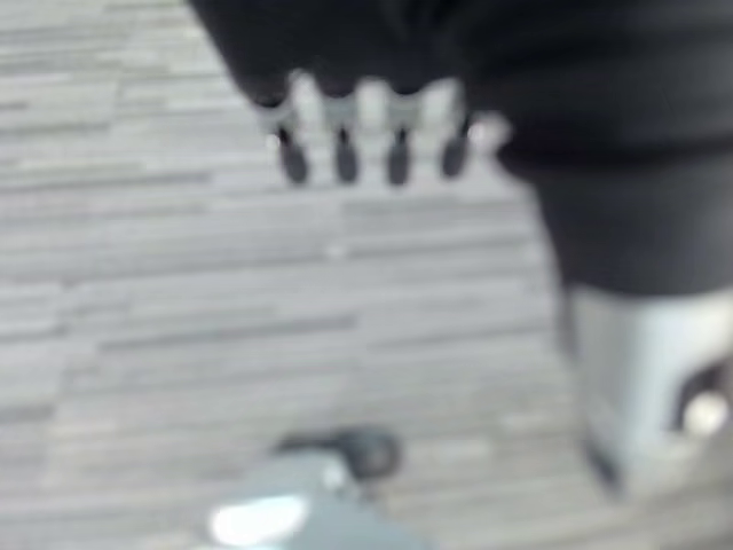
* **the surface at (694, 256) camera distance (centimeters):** 6.9
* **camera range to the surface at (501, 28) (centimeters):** 5.8
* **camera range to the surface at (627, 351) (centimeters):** 9.1
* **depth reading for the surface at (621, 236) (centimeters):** 7.2
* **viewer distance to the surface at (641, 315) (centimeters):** 8.3
